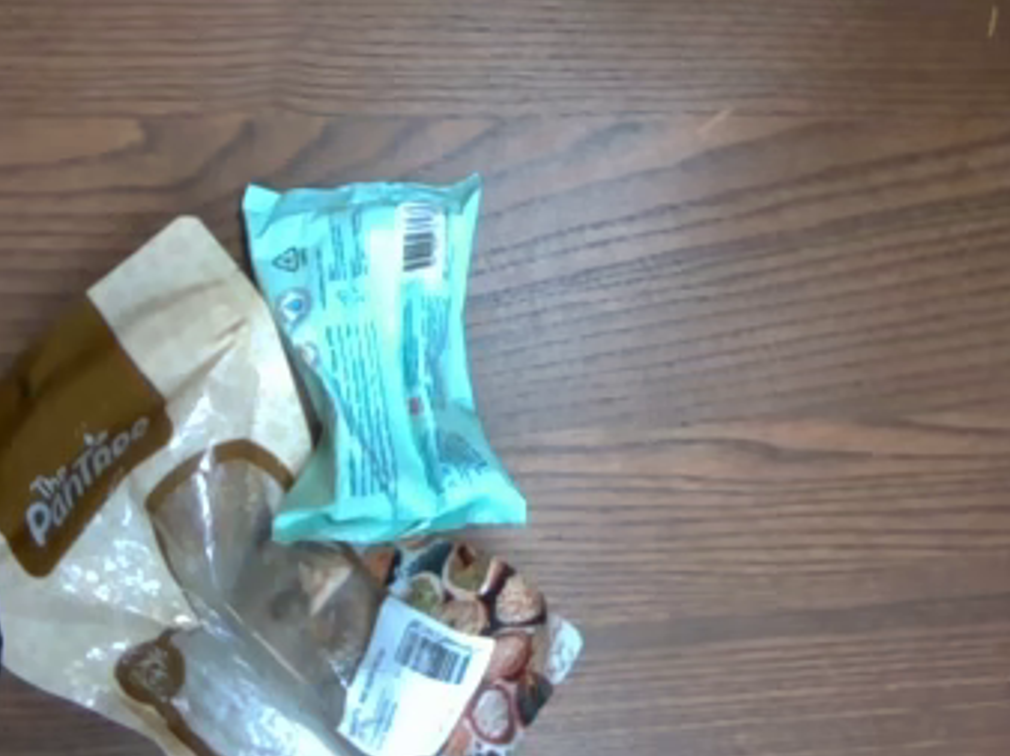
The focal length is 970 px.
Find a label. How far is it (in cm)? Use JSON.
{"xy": [419, 673], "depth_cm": 30.6}
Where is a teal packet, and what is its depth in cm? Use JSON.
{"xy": [360, 249], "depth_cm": 33.5}
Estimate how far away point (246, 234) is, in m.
0.352
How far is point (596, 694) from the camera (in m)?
0.362
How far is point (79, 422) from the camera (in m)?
0.312
